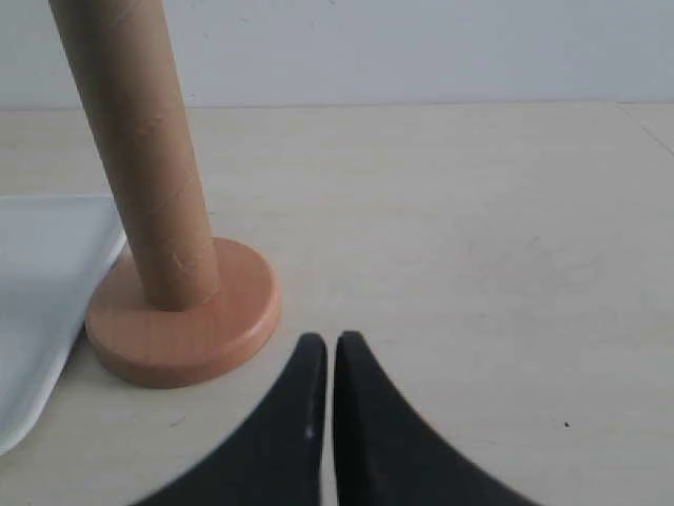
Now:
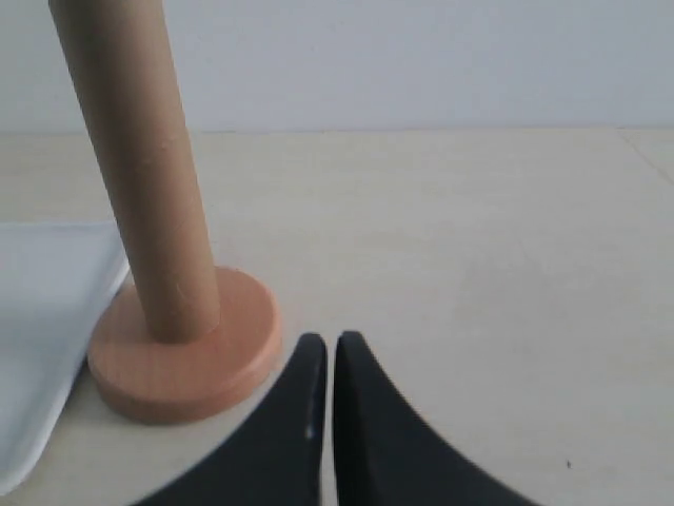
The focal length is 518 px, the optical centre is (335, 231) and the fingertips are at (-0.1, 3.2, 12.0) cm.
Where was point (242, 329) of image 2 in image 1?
[240, 297]
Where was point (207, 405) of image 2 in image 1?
[206, 369]
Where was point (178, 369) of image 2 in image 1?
[176, 335]
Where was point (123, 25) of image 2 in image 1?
out of view
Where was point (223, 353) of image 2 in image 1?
[221, 320]
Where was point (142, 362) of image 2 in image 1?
[140, 328]
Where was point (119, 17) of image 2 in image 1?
out of view
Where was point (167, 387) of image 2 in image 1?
[166, 352]
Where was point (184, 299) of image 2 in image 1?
[181, 268]
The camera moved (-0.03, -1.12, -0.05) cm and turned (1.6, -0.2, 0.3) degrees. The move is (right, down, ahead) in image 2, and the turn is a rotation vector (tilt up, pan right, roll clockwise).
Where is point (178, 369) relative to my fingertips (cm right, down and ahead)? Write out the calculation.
Match in image 1: (176, 335)
Lens distortion: small
With the camera's turn undone = (176, 335) rotated by (-1.6, 0.2, -0.3) degrees = (178, 351)
Parallax in y = 351 − 369 = -18 px
Pixels from centre = 351 − 231 = 120 px
Depth = (focal length × move down − pixels from centre × move ahead) / parallax = (518 × (-1.12) − 120 × (-0.05)) / (-18) = (-580.16 − (-6)) / (-18) = -574.16 / (-18) = 31.9 cm
Right of the camera = (x − centre x) × depth / focal length = (178 − 335) × 31.9 / 518 = -9.7 cm
Down from the camera = (y − centre y) × depth / focal length = (369 − 231) × 31.9 / 518 = 8.5 cm
Offset = (right, down, depth) − fingertips = (-9.7, 8.5, 31.9) − (-0.1, 3.2, 12.0) = (-9.6, 5.3, 19.9) cm
Between the fingers? no
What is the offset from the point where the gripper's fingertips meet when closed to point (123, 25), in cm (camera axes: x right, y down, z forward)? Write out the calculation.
Match in image 1: out of view, so can't triangulate
Estimated depth ≈ 23.3 cm
Right of the camera ≈ -9.4 cm
Down from the camera ≈ -9.2 cm
Offset = (right, down, depth) − fingertips = (-9.4, -9.2, 23.3) − (-0.1, 3.2, 12.0) = (-9.3, -12.4, 11.3) cm
Between the fingers? no
